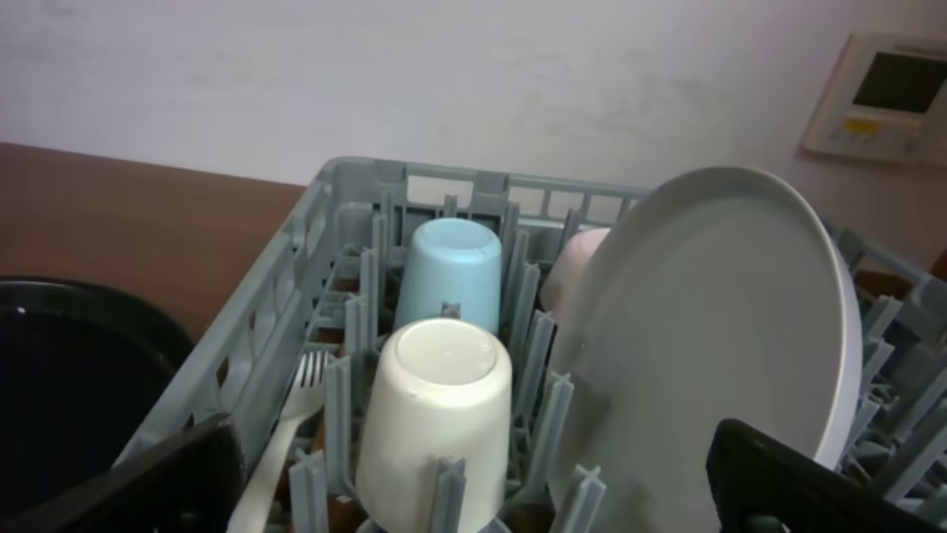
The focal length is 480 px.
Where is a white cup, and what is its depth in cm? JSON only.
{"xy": [437, 407], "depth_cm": 18.8}
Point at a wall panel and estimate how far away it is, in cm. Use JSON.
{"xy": [888, 95], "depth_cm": 52.6}
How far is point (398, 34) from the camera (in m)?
0.54
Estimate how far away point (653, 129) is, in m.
0.56
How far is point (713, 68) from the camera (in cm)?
52.9
